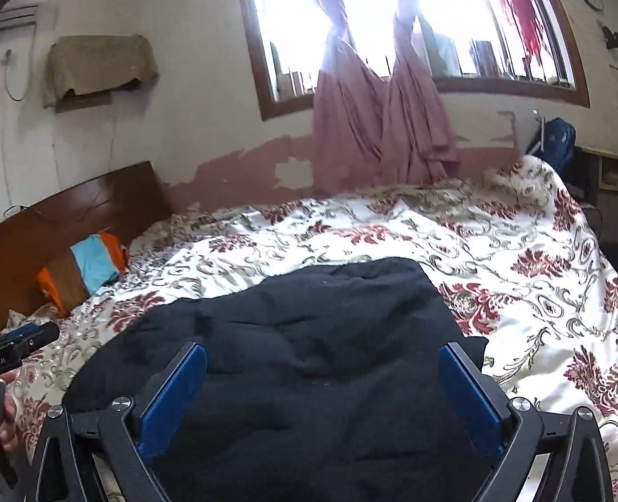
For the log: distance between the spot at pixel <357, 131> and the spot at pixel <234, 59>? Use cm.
Just about 82.5 centimeters.
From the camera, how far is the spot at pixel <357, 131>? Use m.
Somewhere near 1.151 meters.
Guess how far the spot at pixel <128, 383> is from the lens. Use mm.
I'd say 238 millimeters.
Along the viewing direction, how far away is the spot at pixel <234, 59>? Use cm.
Maybe 121.2 centimeters.
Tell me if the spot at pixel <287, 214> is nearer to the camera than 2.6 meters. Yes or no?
Yes
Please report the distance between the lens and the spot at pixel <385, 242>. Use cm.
Maybe 58.7 centimeters.
